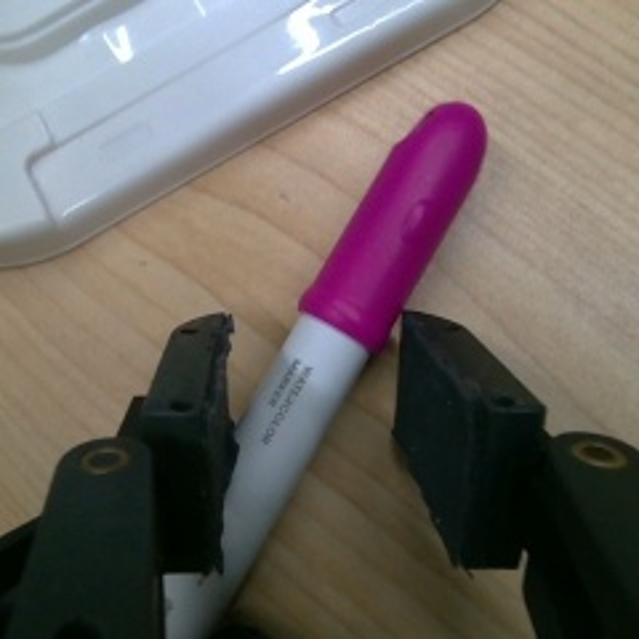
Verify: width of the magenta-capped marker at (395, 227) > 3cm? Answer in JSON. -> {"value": false}
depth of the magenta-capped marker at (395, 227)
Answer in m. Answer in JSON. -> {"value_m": 0.085}
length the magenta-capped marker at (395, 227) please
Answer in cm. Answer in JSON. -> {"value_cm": 3.9}
